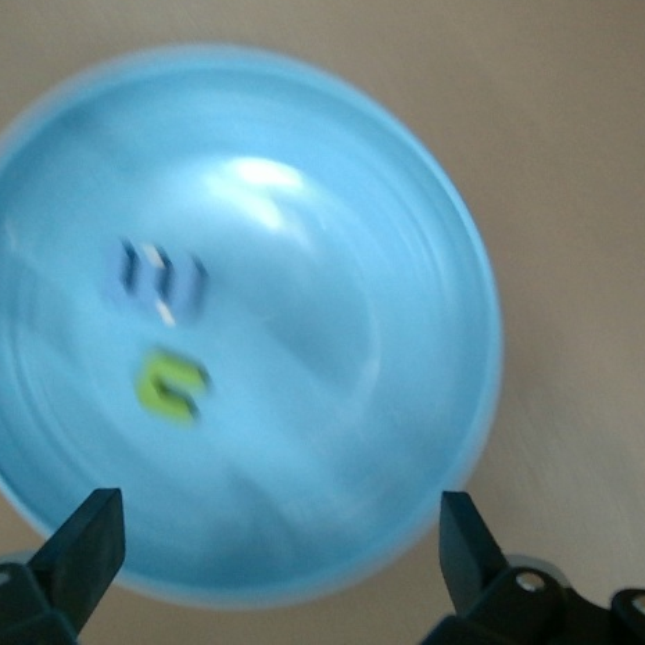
**Question:** If this photo were printed as a transparency, would the yellow-green letter at [151, 387] appear on the left or right when viewed face-down?
**Answer:** right

**Question:** If the picture were mirrored top-to-bottom, would the blue letter at [156, 278] then sit nearer the bottom edge than the yellow-green letter at [151, 387]?
**Answer:** yes

**Question:** Which side of the frame, left or right, is free of the blue letter at [156, 278]?
**Answer:** right

**Question:** Starting from the centre of the picture, which direction leads away from the blue letter at [156, 278], left or right?
**Answer:** right

